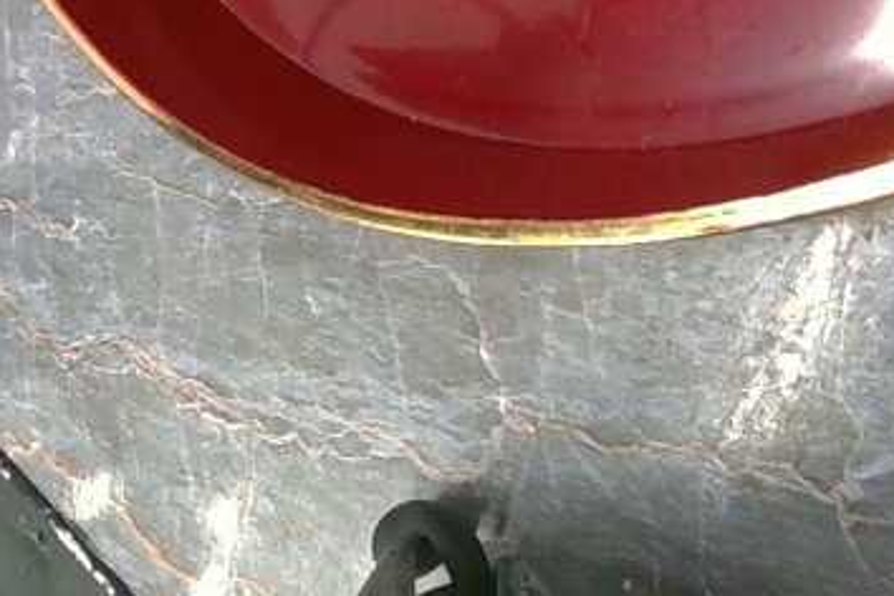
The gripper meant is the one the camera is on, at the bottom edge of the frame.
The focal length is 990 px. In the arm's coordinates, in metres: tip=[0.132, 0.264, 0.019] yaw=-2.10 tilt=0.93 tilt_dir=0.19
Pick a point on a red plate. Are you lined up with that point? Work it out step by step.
Red plate: at (511, 36)
Going straight down, the gripper lands at: (474, 574)
Gap right in the picture ≈ 0.006 m
Gap up in the picture ≈ 0.077 m
Picture right, in the arm's axes = (cos(yaw), sin(yaw)) = (cos(-2.10), sin(-2.10)) = (-0.505, -0.863)
Picture up, in the arm's axes = (-sin(yaw), cos(yaw)) = (0.863, -0.505)
Move = gap right × picture right + gap up × picture up = 0.006 × (-0.505, -0.863) + 0.077 × (0.863, -0.505) = (0.063, -0.044) m
Goal = tip + move = (0.132, 0.264) + (0.063, -0.044) = (0.195, 0.220) m
Length of the move = √(0.063² + (-0.044)²) = 0.077 m
Lined up (within 0.02 m)? 0.077 ≥ 0.02, so no
